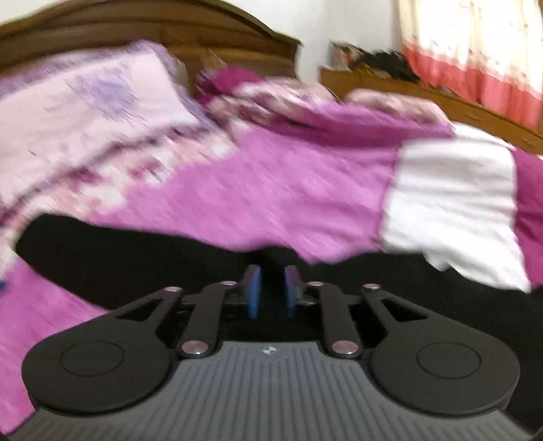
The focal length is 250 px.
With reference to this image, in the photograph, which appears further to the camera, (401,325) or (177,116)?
(177,116)

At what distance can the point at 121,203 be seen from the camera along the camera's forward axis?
374mm

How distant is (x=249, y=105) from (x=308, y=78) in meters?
1.59

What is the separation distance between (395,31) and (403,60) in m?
0.42

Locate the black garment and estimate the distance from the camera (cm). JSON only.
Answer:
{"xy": [135, 257], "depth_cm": 27.1}

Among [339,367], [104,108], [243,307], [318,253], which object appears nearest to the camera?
[339,367]

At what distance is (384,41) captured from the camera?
196.8cm

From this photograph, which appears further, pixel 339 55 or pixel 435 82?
pixel 339 55

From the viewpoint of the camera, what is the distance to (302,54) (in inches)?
72.55

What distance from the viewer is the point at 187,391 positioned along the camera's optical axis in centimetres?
4.1

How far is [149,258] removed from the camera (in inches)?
10.75

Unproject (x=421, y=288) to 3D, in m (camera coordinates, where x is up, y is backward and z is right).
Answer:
(-0.090, -0.264, 0.182)

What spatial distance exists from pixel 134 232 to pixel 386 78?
2.34 metres

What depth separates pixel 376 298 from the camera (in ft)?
0.26

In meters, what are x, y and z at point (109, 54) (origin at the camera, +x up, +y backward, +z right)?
(0.579, -0.634, -0.586)

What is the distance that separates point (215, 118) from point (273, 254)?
2.434 ft

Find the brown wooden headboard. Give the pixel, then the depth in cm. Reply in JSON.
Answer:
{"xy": [169, 34], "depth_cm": 86.6}

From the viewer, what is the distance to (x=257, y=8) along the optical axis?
124.4 centimetres

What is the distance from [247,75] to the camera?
0.94 metres

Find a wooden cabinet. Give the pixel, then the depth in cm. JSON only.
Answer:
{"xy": [441, 98], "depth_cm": 163.9}
